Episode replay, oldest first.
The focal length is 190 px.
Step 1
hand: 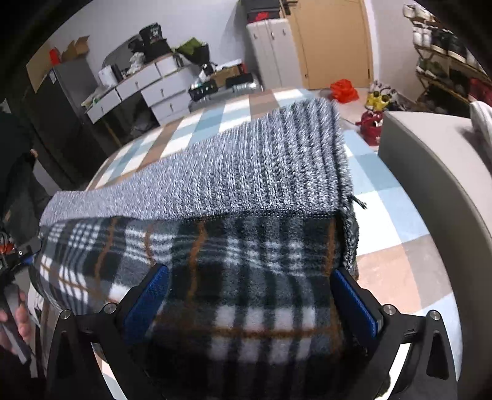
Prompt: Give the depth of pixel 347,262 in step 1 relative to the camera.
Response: Its depth is about 105 mm.

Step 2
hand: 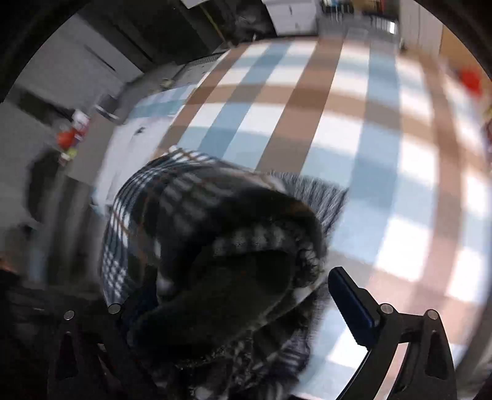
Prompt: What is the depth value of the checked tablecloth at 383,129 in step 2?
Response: Depth: 182 mm.

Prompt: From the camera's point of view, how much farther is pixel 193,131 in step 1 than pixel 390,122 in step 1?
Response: It's 193 mm deeper.

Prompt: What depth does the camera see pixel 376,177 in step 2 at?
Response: Depth: 171 mm.

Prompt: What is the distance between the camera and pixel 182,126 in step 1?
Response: Roughly 404 mm from the viewpoint.

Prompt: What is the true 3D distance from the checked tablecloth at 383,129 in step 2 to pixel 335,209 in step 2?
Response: Just about 134 mm.

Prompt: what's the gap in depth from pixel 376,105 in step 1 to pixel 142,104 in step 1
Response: About 300 mm.

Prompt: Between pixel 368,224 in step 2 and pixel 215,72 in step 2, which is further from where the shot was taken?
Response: My answer is pixel 215,72 in step 2.

